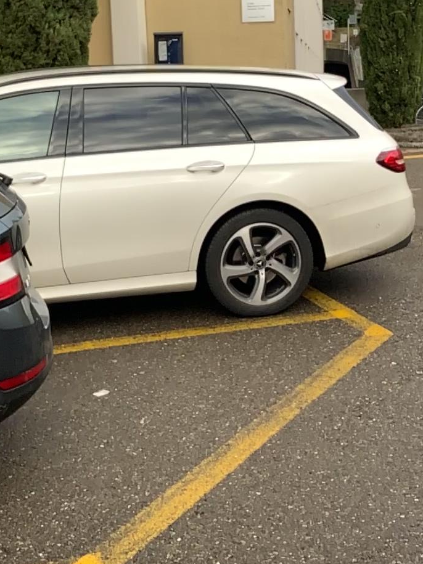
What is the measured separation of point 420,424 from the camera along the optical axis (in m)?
4.14

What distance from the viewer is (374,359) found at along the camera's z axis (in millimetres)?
4865

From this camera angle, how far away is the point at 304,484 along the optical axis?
3.68 m

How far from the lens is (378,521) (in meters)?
3.40

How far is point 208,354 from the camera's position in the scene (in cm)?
503

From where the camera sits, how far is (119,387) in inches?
182

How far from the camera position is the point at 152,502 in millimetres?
3580

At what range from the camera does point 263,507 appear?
3531 mm

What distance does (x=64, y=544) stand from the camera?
10.9 feet
